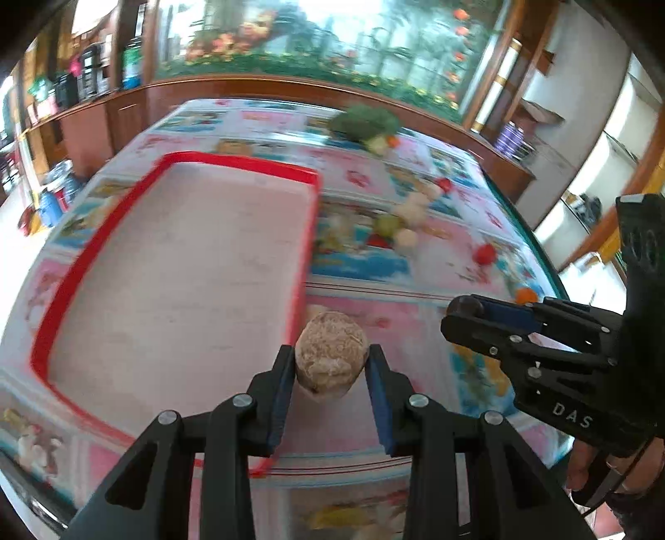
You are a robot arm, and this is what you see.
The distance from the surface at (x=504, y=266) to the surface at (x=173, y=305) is 414 millimetres.
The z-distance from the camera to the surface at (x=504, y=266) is 319 millimetres.
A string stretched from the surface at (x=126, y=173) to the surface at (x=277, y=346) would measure 322 millimetres.
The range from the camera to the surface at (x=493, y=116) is 1086 millimetres.
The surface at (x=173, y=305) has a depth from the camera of 170 millimetres.
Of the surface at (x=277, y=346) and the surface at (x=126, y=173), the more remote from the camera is the surface at (x=126, y=173).
